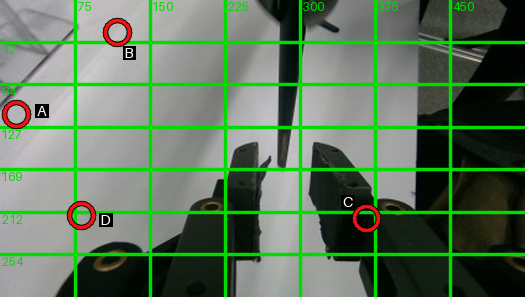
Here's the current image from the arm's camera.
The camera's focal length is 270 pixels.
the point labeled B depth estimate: 0.24 meters
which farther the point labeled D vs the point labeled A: the point labeled A
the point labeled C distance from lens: 0.08 meters
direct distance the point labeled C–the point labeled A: 0.25 meters
